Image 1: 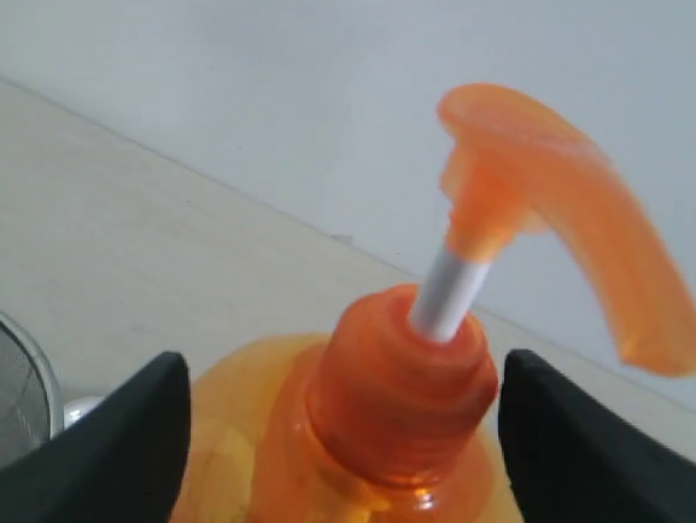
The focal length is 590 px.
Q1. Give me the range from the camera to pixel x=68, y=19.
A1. Pixel x=68, y=19 sits about 0.579 metres away.

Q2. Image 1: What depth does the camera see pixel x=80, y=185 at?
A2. The depth is 0.554 metres.

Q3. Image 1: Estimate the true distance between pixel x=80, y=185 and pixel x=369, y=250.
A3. Somewhere around 0.278 metres.

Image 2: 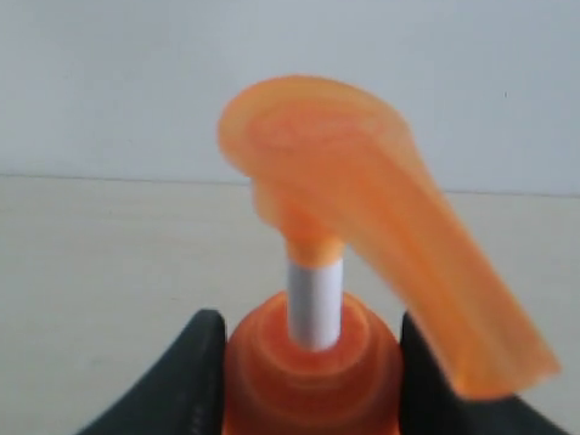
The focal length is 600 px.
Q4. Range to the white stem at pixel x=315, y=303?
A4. The depth is 0.099 metres.

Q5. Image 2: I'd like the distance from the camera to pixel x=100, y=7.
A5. Roughly 0.482 metres.

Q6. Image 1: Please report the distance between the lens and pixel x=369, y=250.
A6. Estimated at 0.585 metres.

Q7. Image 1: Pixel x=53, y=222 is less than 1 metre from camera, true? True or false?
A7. True

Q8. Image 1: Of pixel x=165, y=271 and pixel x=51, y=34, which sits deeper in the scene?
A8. Looks like pixel x=51, y=34.

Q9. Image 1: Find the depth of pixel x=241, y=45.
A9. Approximately 0.523 metres.

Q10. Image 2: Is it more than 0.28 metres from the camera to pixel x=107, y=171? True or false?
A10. True

